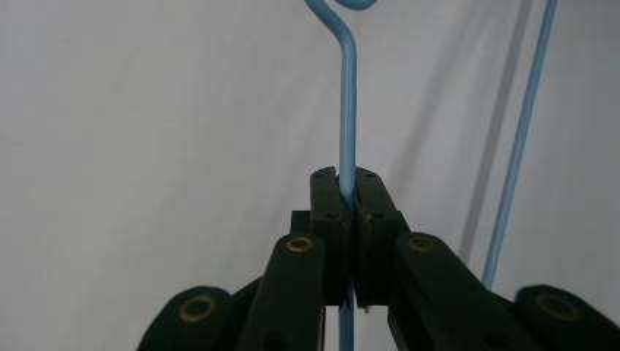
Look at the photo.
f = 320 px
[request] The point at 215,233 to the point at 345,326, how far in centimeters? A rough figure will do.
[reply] 11
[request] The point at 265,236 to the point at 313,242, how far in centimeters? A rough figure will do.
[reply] 10
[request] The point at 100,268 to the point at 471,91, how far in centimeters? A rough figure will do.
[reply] 23
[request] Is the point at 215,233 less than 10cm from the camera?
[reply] No
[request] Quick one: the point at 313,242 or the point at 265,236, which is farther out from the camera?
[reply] point at 265,236
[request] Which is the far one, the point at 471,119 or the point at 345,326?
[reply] point at 471,119
